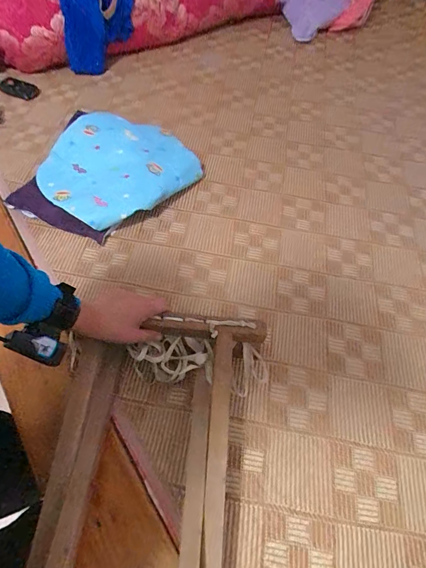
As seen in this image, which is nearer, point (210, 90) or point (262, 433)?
point (262, 433)

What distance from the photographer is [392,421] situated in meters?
0.60

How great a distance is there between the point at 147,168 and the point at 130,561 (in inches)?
28.28

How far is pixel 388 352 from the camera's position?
66.8 centimetres

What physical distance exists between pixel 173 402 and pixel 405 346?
17.57 inches

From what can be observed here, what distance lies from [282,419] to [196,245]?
389 millimetres

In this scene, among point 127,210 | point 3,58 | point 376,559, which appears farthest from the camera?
point 3,58

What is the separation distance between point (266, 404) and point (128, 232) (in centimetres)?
45.5

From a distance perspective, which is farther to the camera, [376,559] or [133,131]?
[133,131]

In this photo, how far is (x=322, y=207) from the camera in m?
0.84

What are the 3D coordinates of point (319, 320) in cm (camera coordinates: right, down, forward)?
(20.9, 7.1, 69.7)

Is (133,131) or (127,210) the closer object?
(127,210)

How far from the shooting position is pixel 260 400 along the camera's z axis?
0.59 meters

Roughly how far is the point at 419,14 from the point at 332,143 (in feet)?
1.89

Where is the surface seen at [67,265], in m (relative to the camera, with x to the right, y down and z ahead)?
(-0.294, -0.038, 0.718)

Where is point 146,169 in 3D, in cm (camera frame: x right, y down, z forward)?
(-15.3, -26.2, 81.3)

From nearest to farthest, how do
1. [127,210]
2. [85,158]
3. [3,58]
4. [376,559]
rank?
1. [376,559]
2. [127,210]
3. [85,158]
4. [3,58]

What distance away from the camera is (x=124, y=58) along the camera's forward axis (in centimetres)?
109.8

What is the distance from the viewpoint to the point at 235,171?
3.119ft

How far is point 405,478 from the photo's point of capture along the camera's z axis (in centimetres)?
55.0

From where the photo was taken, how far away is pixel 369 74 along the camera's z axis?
114.2 centimetres

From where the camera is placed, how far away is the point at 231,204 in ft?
2.77

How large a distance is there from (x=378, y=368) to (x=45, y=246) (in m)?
0.71
